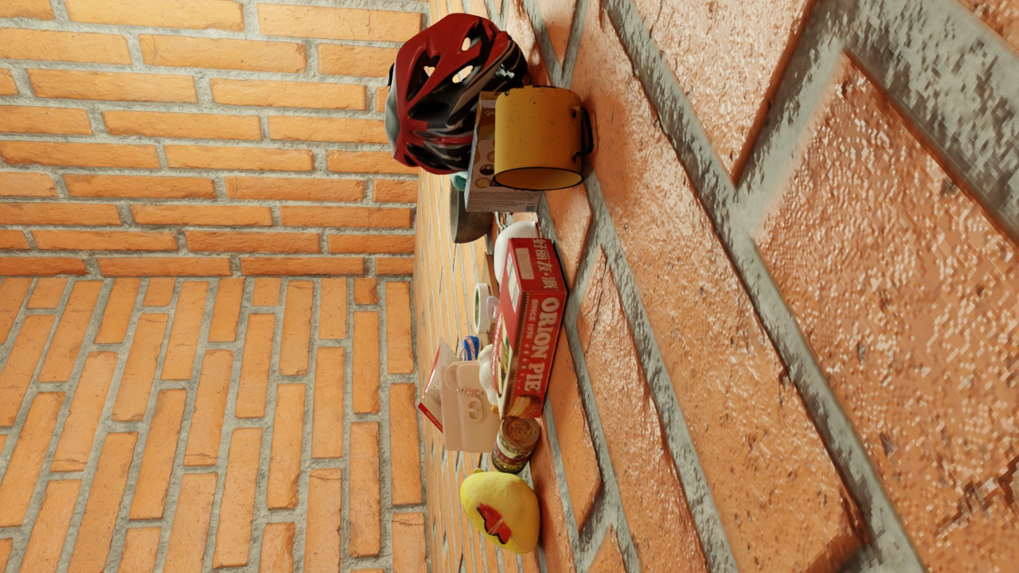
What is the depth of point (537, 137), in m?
0.756
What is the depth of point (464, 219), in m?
1.403
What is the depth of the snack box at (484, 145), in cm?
96.2
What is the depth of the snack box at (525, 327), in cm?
97.7
